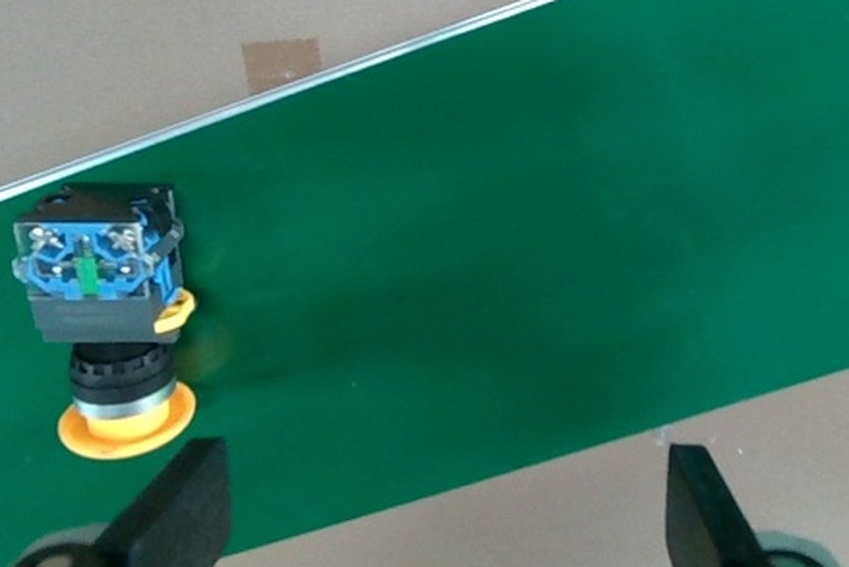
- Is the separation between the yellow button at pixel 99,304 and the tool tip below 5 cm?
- nope
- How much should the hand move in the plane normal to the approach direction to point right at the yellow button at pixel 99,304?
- left: 10.6 cm / up: 2.1 cm
